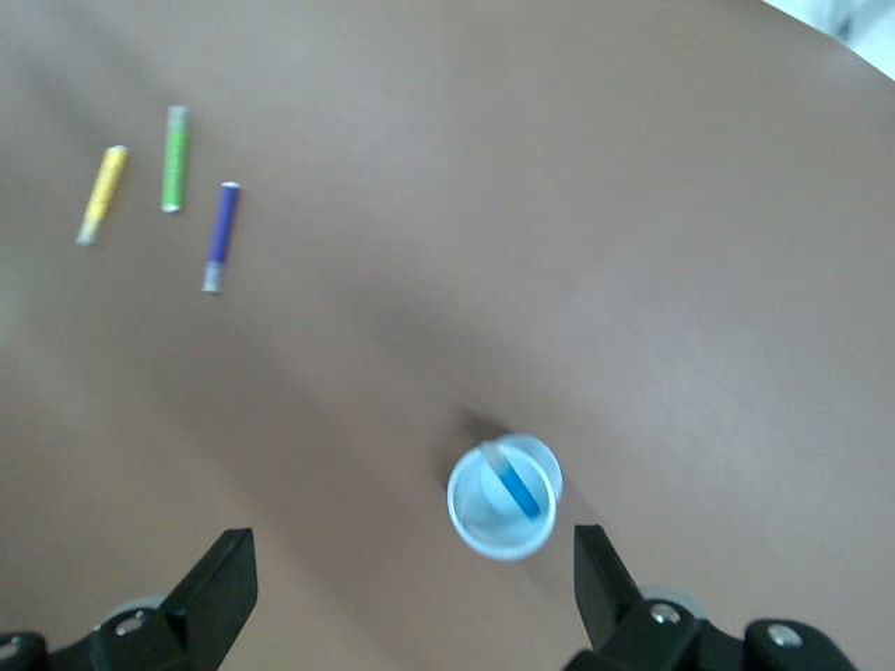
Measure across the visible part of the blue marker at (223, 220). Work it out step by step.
True span ~ 13.1 cm
Opposite edges: (211, 291), (231, 182)
Span in pixels = sqrt((231 - 211)**2 + (291 - 182)**2) = 111 px
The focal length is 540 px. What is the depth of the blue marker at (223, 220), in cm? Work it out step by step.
Depth = focal length * true span / span in pixels = 540 * 13.1 / 111 = 63.7 cm
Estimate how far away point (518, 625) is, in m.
0.521
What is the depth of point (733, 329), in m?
0.490
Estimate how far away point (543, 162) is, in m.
0.549
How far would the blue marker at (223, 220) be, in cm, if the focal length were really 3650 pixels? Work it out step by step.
Depth = focal length * true span / span in pixels = 3650 * 13.1 / 111 = 430.8 cm
